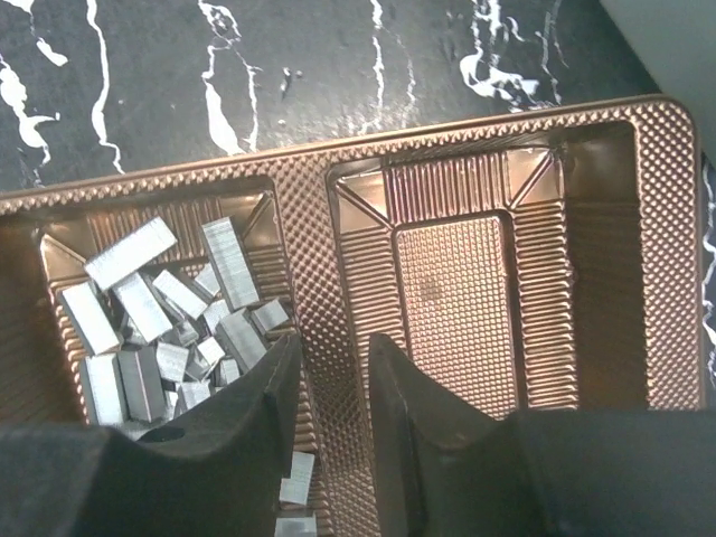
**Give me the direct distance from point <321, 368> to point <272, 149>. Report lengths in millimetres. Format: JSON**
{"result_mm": 84}

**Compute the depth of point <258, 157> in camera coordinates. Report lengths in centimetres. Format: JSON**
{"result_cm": 16.4}

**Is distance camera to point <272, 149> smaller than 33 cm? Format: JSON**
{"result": true}

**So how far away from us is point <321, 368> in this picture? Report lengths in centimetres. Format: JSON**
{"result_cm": 17.6}

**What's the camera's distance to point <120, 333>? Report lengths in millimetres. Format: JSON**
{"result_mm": 185}

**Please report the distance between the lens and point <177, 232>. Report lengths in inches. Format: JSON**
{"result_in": 7.2}

